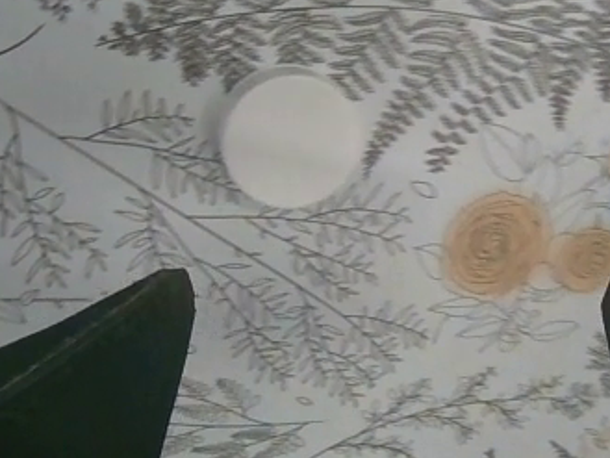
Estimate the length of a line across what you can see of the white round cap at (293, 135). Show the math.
True span ≈ 3.9 cm
Endpoints: (223, 159), (357, 114)
Span in pixels = sqrt((357 - 223)^2 + (159 - 114)^2) = 141 px
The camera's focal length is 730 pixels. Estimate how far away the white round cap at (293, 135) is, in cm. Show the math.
Distance from the camera = focal length * true span / span in pixels = 730 * 3.9 / 141 = 20.2 cm
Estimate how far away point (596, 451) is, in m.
0.31
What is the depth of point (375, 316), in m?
0.24
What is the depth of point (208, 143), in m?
0.20
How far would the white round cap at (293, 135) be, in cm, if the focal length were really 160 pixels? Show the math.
Distance from the camera = focal length * true span / span in pixels = 160 * 3.9 / 141 = 4.4 cm
